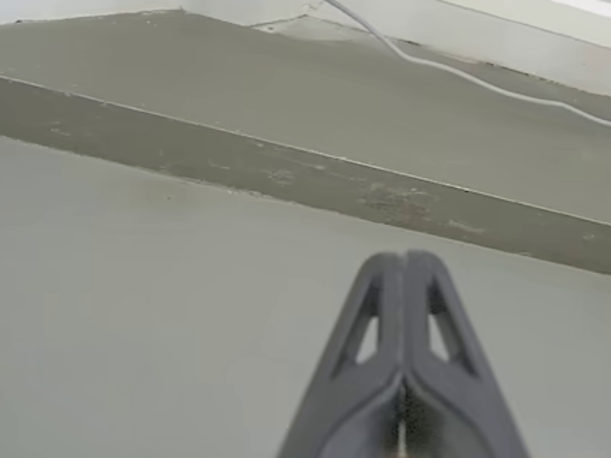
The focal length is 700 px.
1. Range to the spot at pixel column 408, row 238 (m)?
0.771 m
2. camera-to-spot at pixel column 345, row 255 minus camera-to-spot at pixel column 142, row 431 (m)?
0.184 m
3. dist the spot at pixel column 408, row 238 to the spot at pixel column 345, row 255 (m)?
0.082 m
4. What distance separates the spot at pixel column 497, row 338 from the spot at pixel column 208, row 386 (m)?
0.289 m
